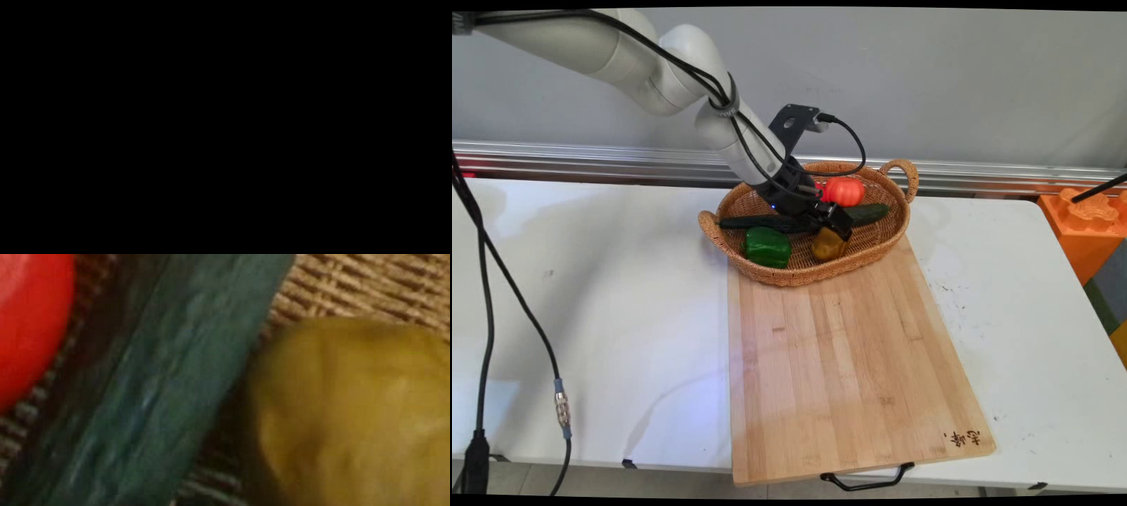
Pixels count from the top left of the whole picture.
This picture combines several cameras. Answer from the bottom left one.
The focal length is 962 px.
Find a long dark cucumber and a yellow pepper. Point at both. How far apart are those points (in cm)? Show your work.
Long dark cucumber: at (173, 345), depth ≈ 21.1 cm
Yellow pepper: at (388, 491), depth ≈ 20.6 cm
Gap across the image ≈ 5.6 cm
Depth gap = 21.1 − 20.6 = 0.5 cm
Straight-line distance = √(gap across the image² + depth gap²) = √(5.6² + 0.5²) = 5.6 cm
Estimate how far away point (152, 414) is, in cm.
20.5
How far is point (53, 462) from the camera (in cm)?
19.9
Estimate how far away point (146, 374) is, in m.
0.207
